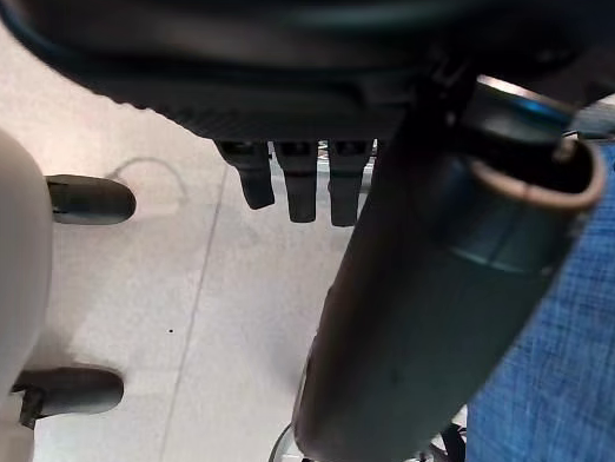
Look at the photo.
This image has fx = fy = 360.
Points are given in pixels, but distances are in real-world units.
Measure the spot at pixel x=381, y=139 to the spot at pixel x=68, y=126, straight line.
Approximately 586 mm
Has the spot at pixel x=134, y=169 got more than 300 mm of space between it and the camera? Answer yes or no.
Yes
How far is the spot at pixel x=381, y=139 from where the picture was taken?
Approximately 75 mm
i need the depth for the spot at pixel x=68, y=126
Approximately 535 mm
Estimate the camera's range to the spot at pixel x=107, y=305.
Approximately 551 mm
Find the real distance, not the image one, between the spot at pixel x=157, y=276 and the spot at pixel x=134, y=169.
Approximately 163 mm
